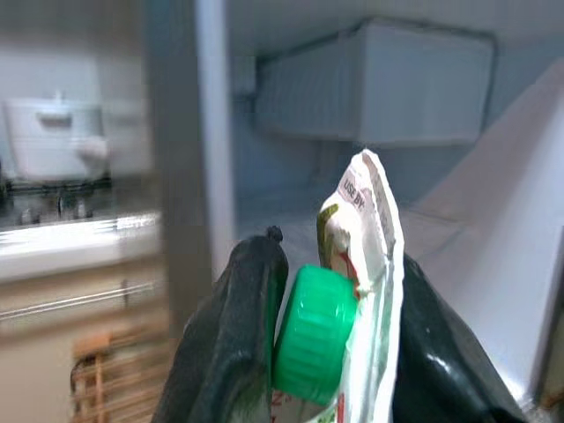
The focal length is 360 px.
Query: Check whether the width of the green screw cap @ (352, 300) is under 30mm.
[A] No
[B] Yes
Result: B
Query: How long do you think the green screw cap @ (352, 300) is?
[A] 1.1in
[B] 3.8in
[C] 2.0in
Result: A
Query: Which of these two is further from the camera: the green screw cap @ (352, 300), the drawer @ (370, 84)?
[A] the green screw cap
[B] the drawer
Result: B
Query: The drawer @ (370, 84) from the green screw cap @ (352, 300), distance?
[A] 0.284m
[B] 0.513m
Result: A
